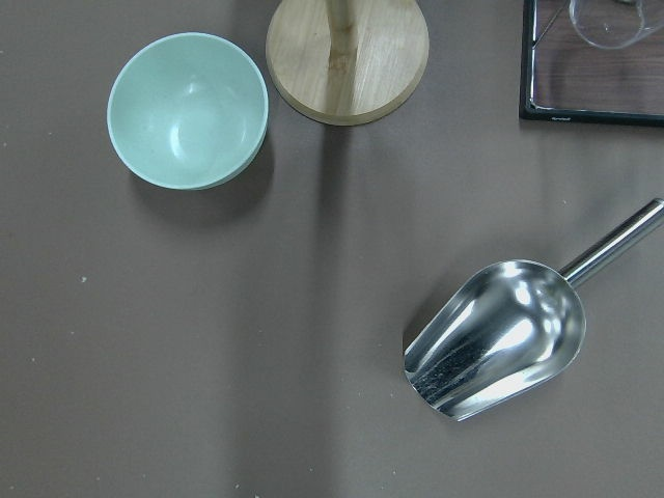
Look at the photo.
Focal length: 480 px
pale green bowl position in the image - (189, 110)
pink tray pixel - Not in frame
